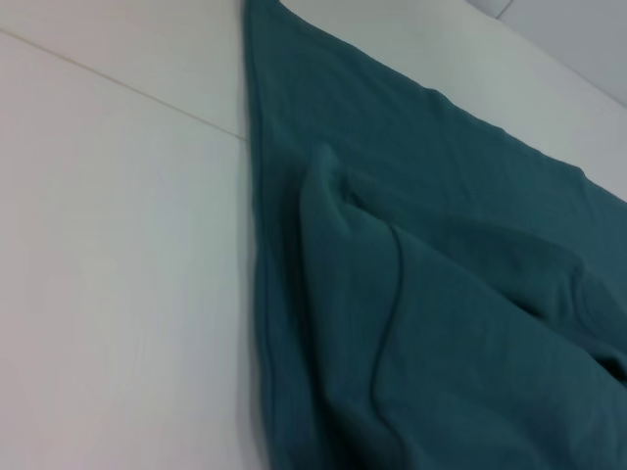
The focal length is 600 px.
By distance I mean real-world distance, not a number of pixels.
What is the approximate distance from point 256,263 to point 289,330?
0.035m

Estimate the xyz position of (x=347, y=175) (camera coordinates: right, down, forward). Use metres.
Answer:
(0.024, -0.037, 0.349)

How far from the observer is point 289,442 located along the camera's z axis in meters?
0.212

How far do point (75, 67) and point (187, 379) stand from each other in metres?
0.161

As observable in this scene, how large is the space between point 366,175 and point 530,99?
16.65 inches

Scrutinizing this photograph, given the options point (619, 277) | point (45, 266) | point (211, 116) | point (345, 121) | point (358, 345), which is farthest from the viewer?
point (619, 277)

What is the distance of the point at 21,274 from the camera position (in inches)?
7.73

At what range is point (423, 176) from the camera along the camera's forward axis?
1.336 feet

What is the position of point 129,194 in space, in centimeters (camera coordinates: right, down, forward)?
(-7.3, -1.8, 24.6)

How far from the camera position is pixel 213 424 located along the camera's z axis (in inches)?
7.90

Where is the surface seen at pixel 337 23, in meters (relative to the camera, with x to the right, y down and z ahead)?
(0.026, -0.183, 0.507)

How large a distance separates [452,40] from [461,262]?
404 millimetres

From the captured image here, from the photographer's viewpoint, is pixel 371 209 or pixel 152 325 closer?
pixel 152 325

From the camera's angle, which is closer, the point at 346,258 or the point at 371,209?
the point at 346,258

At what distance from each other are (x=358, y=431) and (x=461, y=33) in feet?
2.001

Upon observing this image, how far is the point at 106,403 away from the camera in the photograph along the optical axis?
0.185 m

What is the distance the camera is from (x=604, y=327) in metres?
0.399

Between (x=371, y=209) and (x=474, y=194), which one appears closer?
(x=371, y=209)

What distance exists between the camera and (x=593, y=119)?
0.814 metres

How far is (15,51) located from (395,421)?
22.4 centimetres

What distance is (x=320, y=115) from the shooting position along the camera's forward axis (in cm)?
37.9

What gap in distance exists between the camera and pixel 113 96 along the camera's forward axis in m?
0.280

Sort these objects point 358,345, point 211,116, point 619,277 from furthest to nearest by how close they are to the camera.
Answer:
1. point 619,277
2. point 211,116
3. point 358,345
